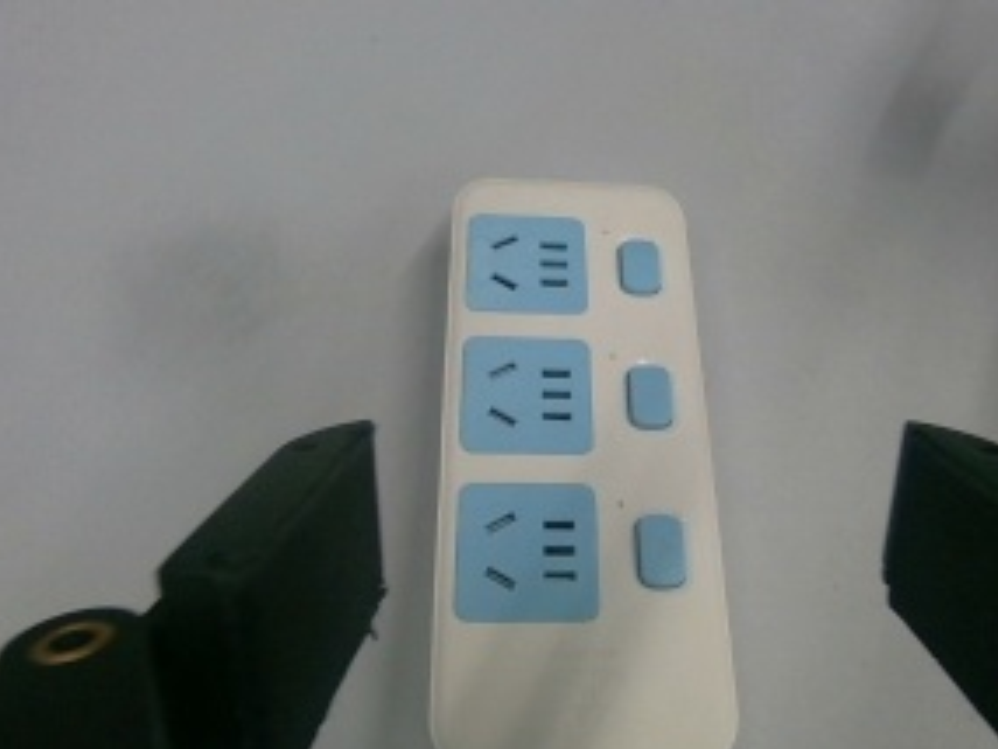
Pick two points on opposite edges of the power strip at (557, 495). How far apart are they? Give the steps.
Real span ~ 6.9 cm
Opposite edges: (437, 490), (714, 502)
Span in pixels = sqrt((714 - 437)**2 + (502 - 490)**2) = 277 px
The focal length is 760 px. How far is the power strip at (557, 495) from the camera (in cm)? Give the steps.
Depth = focal length * real span / span in pixels = 760 * 6.9 / 277 = 18.9 cm
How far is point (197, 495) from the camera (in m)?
0.21
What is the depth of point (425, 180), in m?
0.26
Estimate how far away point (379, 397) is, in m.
0.23
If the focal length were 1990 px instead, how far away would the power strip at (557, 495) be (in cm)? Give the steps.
Depth = focal length * real span / span in pixels = 1990 * 6.9 / 277 = 49.6 cm
